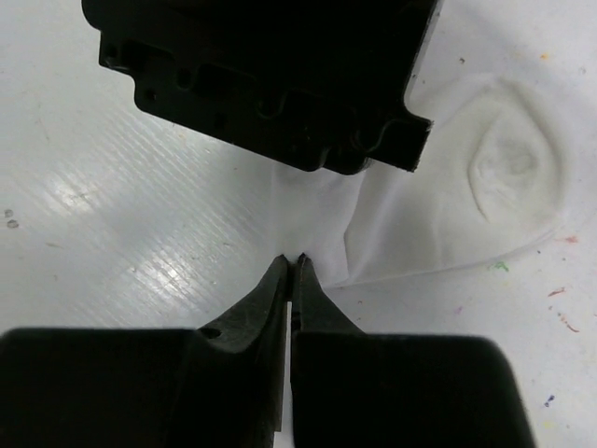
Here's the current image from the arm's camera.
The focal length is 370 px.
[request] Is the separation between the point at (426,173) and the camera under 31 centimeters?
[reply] Yes.
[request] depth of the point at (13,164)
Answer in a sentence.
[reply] Looking through the camera, the point at (13,164) is about 16.3 centimeters away.
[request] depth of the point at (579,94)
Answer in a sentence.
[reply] The point at (579,94) appears at a camera distance of 18.4 centimeters.
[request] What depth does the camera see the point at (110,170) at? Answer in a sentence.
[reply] From the lens, the point at (110,170) is about 16.6 centimeters away.
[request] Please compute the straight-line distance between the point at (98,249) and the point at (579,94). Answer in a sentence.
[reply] As the crow flies, the point at (98,249) to the point at (579,94) is 24.5 centimeters.
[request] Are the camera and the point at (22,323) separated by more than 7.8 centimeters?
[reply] Yes.
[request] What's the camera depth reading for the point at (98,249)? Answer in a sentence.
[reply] Measured from the camera, the point at (98,249) is 16.3 centimeters away.
